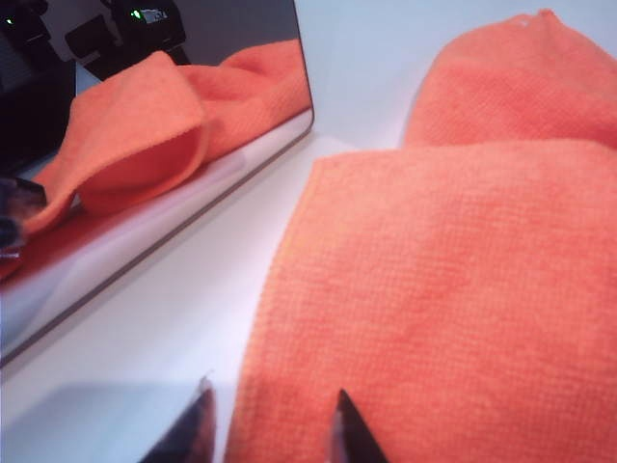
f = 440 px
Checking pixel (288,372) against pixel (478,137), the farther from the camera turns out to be pixel (478,137).
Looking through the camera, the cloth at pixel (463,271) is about 10.6 cm away.
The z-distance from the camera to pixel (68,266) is 13.0 cm.
